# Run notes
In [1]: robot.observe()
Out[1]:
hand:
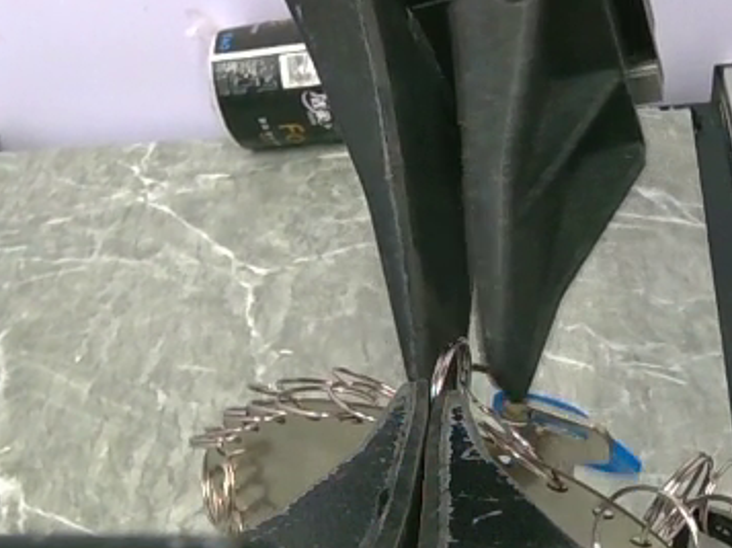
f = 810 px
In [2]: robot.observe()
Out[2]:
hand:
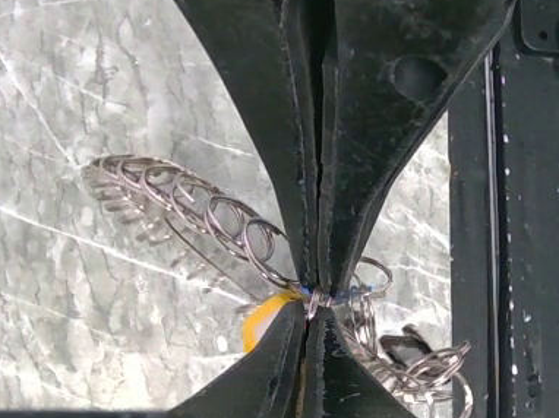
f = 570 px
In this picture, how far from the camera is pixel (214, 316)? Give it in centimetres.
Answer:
31.3 centimeters
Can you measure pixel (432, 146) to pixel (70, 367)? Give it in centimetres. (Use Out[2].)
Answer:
23.7 centimeters
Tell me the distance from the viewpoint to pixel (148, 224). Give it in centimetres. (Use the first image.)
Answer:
68.8 centimeters
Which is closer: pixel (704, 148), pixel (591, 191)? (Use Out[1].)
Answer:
Pixel (591, 191)
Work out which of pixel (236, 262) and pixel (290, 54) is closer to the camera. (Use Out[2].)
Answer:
Pixel (290, 54)
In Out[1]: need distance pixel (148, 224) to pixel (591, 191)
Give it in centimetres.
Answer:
55.7 centimeters
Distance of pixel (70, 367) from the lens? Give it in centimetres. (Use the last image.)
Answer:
30.1 centimeters
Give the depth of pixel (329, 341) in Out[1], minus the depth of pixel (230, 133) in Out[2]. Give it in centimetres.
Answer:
20.9 centimeters
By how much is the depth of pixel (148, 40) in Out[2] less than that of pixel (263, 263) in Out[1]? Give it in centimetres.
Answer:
28.3 centimeters
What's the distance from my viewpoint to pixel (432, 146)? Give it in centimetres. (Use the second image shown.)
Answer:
34.3 centimeters
